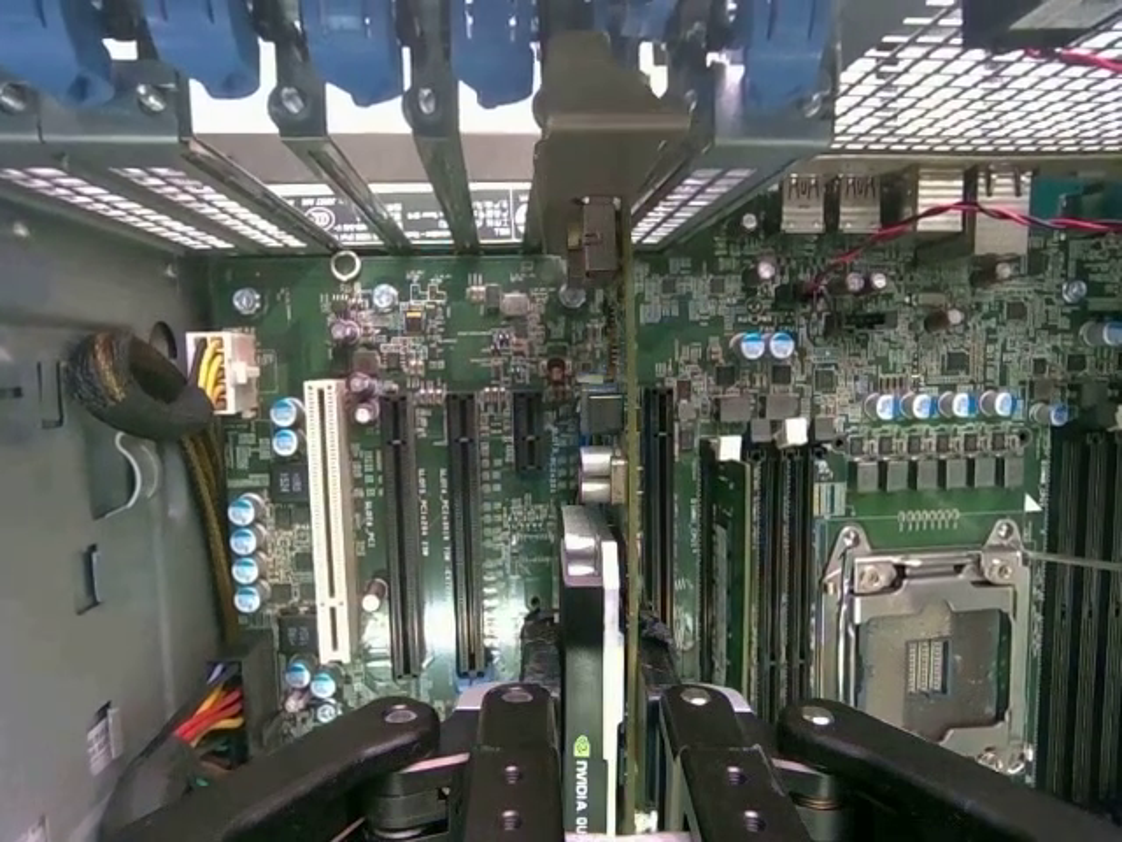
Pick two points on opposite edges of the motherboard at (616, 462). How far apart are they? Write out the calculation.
Physical size: about 27.4 cm
Opposite edges: (227, 439), (1050, 489)
Apparent size = sqrt((1050 - 227)^2 + (489 - 439)^2) = 825 px
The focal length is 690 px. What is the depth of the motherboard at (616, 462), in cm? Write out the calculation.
Depth = focal length * physical size / apparent size = 690 * 27.4 / 825 = 22.9 cm
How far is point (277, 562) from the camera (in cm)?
21.7
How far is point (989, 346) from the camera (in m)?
0.23
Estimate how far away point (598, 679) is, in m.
0.14
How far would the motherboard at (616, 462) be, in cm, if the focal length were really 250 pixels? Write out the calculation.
Depth = focal length * physical size / apparent size = 250 * 27.4 / 825 = 8.3 cm
